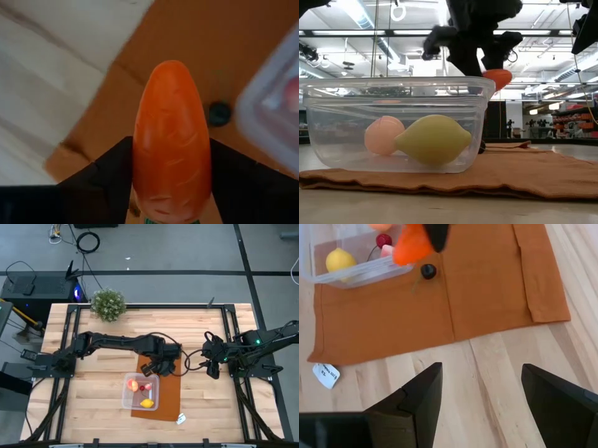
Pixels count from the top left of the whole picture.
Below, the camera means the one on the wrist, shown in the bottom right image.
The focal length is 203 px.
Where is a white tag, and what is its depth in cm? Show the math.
Position in the image: (326, 373)
Edge pixels: (319, 381), (331, 364)
Apparent size = √((331 − 319)² + (381 − 364)²) = 21 px
Physical size ≈ 3.3 cm
Distance = focal length × physical size / apparent size = 203 × 3.3 / 21 = 31.9 cm
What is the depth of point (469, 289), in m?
0.320
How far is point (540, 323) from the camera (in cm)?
30.0
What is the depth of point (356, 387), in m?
0.312
